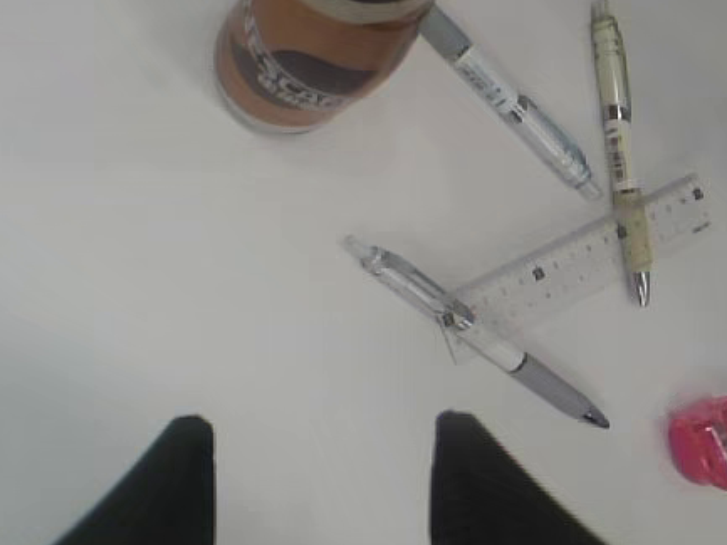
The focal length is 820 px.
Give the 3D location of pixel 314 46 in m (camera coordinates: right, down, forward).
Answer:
(-0.015, -0.070, 0.254)

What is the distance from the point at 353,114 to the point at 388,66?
0.089 metres

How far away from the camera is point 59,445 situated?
0.301m

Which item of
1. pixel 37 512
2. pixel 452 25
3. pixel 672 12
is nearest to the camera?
pixel 37 512

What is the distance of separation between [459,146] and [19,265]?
0.195 meters

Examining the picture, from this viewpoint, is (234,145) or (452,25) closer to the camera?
(234,145)

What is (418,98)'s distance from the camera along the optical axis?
371 mm

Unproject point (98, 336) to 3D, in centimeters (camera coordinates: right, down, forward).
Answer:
(-10.1, 2.4, 30.9)

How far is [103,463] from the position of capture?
1.007 feet

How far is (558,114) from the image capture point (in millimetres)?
399

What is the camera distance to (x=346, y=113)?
356 millimetres

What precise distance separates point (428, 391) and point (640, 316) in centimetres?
11.8

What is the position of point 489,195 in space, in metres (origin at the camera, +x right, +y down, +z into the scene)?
(0.057, -0.035, 0.381)

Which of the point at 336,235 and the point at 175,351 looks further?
the point at 336,235

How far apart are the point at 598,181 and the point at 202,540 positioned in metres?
0.334

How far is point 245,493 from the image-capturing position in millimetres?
327

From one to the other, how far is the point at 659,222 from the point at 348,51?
0.700ft

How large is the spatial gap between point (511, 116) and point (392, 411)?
5.72 inches

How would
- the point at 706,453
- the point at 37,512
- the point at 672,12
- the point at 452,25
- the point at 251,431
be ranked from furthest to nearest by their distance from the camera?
the point at 672,12, the point at 706,453, the point at 452,25, the point at 251,431, the point at 37,512

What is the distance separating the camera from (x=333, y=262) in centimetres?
34.9

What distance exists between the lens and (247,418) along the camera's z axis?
329mm

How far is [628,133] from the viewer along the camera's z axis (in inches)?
15.90
